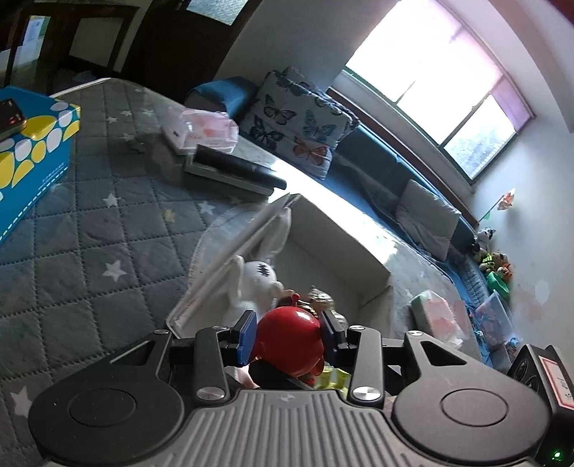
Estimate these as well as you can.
Where in the image do you see any tray, and how far from the camera (in cm)? Write 'NOT_FOUND' for anything that's not in the picture.
column 236, row 169, 39.6 cm

What's the depth to point column 374, row 149 in cm? Just the number.
176.0

Locate a butterfly cushion with one point. Write 'NOT_FOUND' for anything that's not in the picture.
column 297, row 122

Measure point column 217, row 236 to the white box at column 373, row 280, straight line. Use cm. Just the number. Write 'NOT_FOUND' for anything that's not in the picture.
23.5

Is there a pink tissue pack in this image? Reply YES or NO.
YES

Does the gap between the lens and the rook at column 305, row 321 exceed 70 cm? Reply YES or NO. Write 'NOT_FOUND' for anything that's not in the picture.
NOT_FOUND

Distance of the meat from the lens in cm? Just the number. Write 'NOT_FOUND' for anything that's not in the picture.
NOT_FOUND

